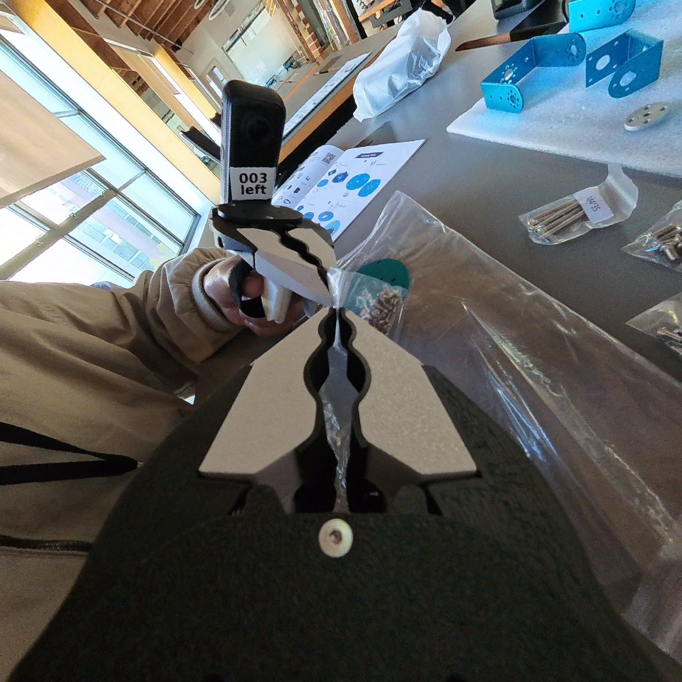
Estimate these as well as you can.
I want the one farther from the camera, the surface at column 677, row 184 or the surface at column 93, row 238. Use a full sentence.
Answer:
In this photo, of the surface at column 677, row 184 and the surface at column 93, row 238, the more distant one is the surface at column 93, row 238.
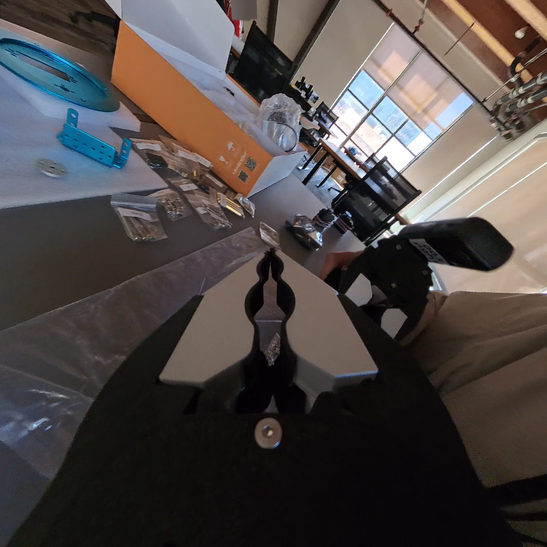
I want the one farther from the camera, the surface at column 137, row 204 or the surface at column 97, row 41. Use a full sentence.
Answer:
In this photo, of the surface at column 137, row 204 and the surface at column 97, row 41, the more distant one is the surface at column 97, row 41.
